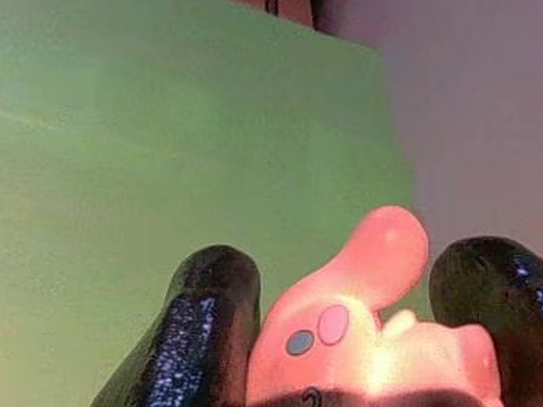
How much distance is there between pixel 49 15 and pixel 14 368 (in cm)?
29.7

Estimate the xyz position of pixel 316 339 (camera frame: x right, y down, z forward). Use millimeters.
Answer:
(6, 18, 79)

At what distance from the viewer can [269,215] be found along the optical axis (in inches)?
14.59

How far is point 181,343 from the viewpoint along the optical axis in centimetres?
6.9

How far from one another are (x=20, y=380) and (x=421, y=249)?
215 mm

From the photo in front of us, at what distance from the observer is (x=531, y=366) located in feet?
0.221

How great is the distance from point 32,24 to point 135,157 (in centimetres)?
14.8

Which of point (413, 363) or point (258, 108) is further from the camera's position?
point (258, 108)

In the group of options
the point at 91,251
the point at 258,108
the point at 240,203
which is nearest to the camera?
the point at 91,251

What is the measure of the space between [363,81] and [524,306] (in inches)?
19.17

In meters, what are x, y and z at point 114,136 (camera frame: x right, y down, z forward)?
(-0.096, -0.041, 0.380)

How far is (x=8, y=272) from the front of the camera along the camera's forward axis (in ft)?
0.940

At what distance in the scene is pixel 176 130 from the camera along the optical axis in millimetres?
405

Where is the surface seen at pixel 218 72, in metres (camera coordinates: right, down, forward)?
(-0.040, -0.101, 0.474)

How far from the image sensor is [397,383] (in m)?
0.072

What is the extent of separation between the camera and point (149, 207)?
1.133ft

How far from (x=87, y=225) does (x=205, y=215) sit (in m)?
0.067

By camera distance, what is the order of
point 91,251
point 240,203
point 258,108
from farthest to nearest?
point 258,108 → point 240,203 → point 91,251

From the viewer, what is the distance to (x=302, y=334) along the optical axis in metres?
0.081

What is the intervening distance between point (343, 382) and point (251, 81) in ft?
1.393

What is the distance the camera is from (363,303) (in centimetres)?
8.5

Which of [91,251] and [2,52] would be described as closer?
[91,251]
